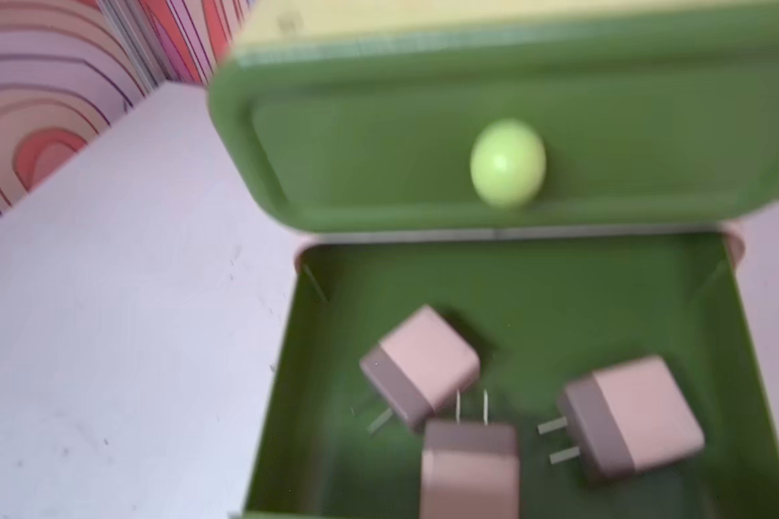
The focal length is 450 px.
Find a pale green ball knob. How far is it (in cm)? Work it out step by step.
Position in the image: (507, 158)
Edge pixels: (470, 163), (545, 163)
Size in pixels = 545 - 470 = 75 px
Actual size ~ 2.3 cm
Depth = focal length * actual size / size in pixels = 450 * 2.3 / 75 = 13.8 cm
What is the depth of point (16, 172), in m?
0.526
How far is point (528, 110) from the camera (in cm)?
13.5
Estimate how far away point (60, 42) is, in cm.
54.1
